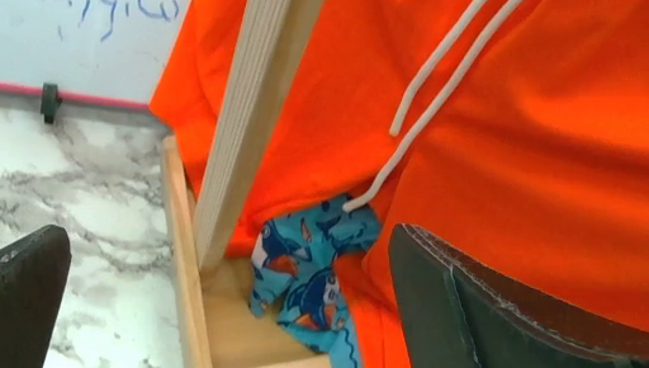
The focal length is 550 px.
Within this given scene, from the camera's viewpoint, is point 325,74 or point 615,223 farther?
point 325,74

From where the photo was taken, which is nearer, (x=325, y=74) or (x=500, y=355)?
(x=500, y=355)

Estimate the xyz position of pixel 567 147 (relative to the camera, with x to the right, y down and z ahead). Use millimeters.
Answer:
(129, -20, 309)

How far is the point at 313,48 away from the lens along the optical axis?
436mm

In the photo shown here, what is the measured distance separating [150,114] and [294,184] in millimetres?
202

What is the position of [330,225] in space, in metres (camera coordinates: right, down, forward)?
(0.004, 0.038, 0.513)

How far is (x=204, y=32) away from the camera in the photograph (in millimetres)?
489

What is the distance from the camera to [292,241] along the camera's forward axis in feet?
1.640

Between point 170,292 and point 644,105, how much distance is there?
38.8 centimetres

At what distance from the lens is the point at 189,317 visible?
17.15 inches

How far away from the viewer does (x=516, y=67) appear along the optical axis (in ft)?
1.023

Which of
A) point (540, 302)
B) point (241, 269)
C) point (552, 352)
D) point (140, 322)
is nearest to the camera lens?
point (552, 352)

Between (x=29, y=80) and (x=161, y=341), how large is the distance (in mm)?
294

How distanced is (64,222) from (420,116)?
0.336 meters

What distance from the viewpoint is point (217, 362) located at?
45.9 cm

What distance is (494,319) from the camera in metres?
0.091

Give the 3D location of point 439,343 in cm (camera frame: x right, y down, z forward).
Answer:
(2.3, 3.2, 11.6)

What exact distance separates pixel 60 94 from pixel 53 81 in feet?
0.046

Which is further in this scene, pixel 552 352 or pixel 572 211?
pixel 572 211

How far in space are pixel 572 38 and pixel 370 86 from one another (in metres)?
0.158

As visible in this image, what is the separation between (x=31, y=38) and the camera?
50.8 centimetres

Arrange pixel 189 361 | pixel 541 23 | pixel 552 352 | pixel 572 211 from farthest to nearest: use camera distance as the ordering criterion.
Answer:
pixel 189 361
pixel 572 211
pixel 541 23
pixel 552 352

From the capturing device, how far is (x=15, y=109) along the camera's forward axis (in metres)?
0.528
